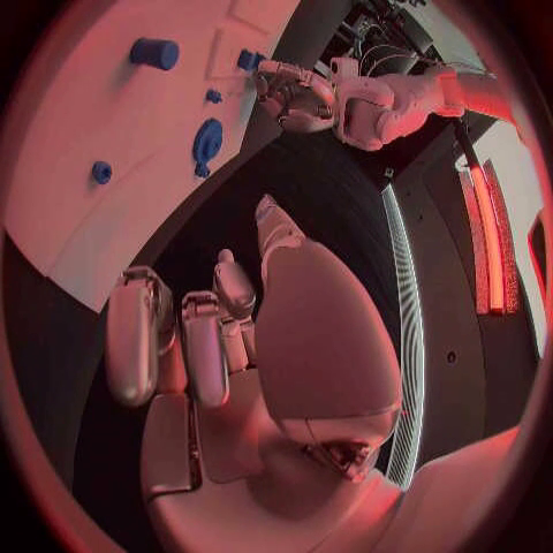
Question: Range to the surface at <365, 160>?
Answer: I'd say 177.9 centimetres.

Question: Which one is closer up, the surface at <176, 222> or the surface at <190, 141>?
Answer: Looks like the surface at <190, 141>.

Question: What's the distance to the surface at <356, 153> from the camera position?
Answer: It's 177.8 centimetres away.

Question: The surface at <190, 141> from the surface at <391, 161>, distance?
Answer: That's roughly 263.1 centimetres.

